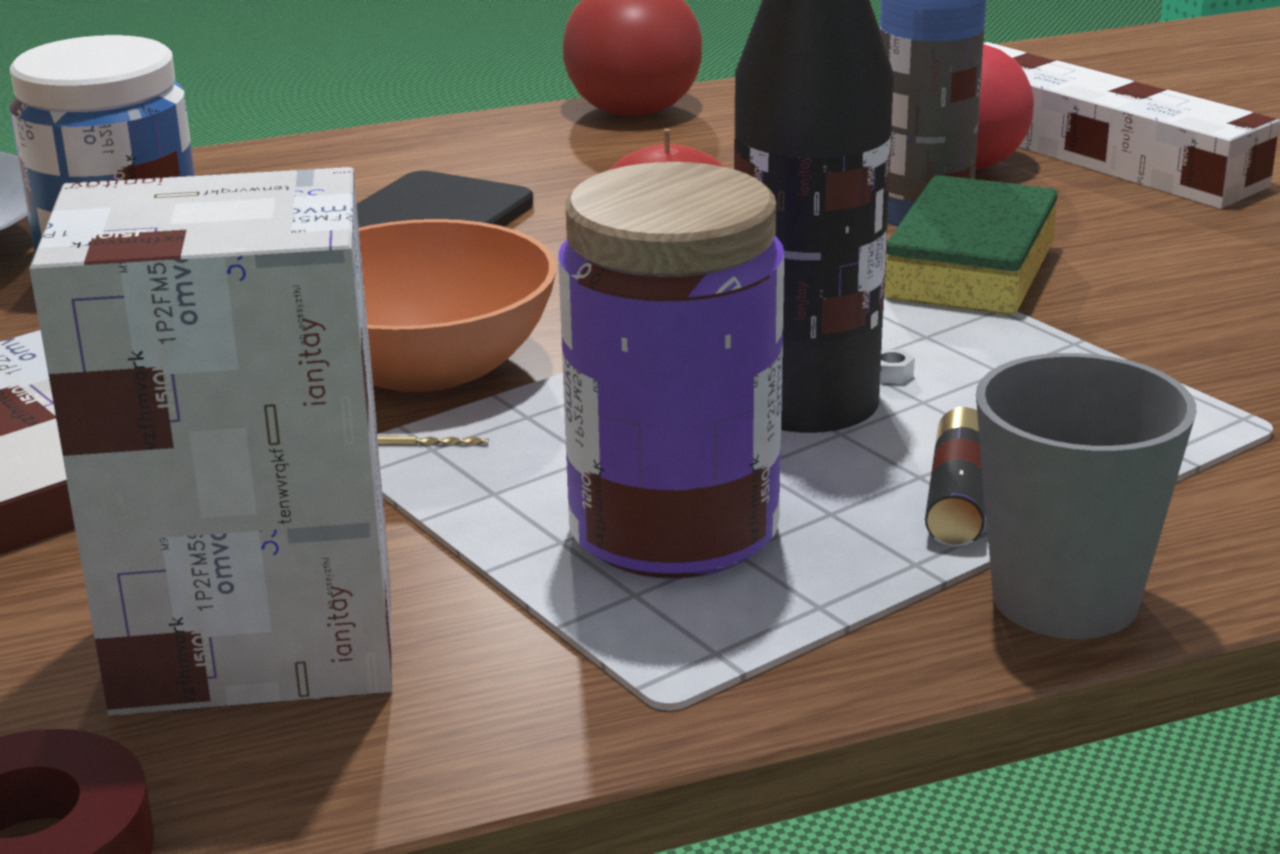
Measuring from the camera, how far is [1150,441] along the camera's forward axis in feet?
2.00

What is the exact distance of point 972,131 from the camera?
0.96 meters

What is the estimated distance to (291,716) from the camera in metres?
0.62

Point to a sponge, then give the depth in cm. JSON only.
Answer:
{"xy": [971, 244], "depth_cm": 87.4}

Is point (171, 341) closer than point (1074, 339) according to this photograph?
Yes

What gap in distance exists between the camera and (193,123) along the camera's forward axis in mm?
3922

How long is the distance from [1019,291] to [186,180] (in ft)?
1.33

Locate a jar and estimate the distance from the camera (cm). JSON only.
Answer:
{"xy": [672, 367], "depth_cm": 63.6}

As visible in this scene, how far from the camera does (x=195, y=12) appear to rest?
4649 mm

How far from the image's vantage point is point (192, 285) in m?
0.56

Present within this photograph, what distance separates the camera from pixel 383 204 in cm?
99.2

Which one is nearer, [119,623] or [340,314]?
[340,314]

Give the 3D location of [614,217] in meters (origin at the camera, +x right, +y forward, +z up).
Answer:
(-0.008, 0.633, 0.068)

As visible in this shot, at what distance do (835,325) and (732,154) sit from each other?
33.8 cm

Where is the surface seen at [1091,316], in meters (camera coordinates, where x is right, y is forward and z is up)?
(0.203, 0.876, 0.050)

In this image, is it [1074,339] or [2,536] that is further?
[1074,339]

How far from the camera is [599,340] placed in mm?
641

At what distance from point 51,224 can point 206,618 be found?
129mm

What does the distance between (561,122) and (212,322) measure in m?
0.59
